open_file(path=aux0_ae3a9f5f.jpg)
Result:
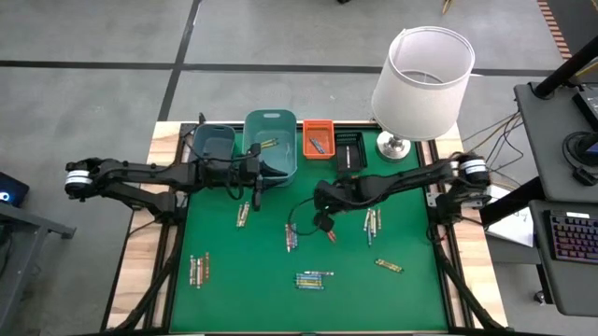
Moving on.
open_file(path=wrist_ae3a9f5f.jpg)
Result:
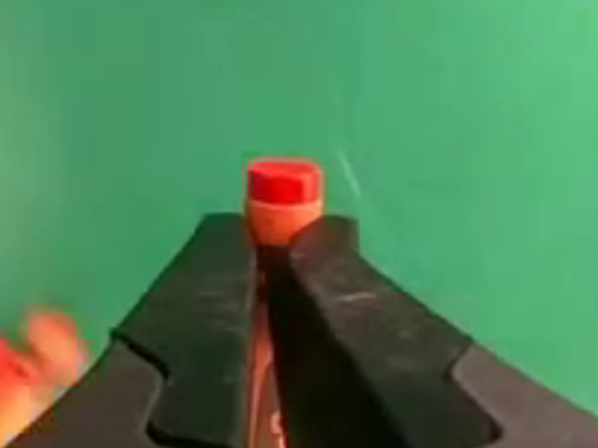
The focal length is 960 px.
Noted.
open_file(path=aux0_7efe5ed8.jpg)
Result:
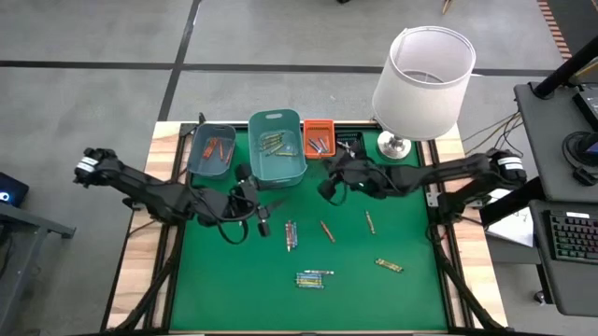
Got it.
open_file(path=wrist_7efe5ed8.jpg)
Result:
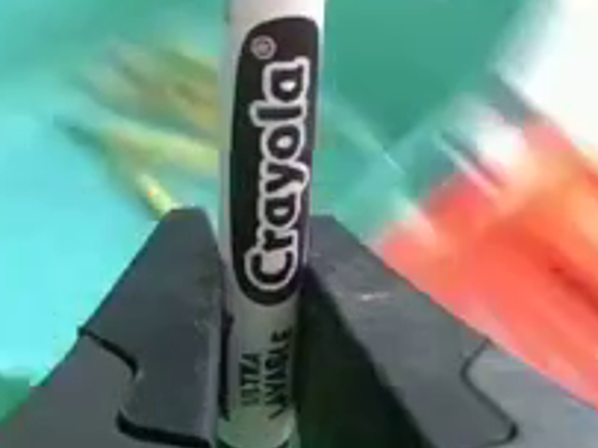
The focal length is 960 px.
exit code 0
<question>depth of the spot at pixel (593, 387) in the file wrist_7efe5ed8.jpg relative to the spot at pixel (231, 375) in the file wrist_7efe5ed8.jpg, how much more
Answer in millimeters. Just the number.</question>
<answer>285</answer>
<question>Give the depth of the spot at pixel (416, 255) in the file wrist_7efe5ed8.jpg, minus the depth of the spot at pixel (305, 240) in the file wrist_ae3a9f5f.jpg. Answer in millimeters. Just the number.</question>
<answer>240</answer>
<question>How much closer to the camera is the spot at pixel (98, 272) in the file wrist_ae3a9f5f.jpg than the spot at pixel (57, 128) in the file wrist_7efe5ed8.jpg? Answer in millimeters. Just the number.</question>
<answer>216</answer>
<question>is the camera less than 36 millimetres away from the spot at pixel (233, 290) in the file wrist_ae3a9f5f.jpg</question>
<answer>No</answer>
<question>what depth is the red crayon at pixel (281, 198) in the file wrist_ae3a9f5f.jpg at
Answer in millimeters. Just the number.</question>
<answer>105</answer>
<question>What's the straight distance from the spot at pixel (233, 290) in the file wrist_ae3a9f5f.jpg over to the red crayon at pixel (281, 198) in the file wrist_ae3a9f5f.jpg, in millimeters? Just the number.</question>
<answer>21</answer>
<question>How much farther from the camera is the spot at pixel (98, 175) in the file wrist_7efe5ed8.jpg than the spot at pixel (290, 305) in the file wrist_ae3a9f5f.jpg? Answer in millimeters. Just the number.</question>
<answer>301</answer>
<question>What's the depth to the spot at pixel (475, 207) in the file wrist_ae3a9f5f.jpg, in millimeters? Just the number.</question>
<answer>203</answer>
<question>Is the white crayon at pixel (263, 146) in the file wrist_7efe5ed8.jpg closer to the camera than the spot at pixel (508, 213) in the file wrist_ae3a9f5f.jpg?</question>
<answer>Yes</answer>
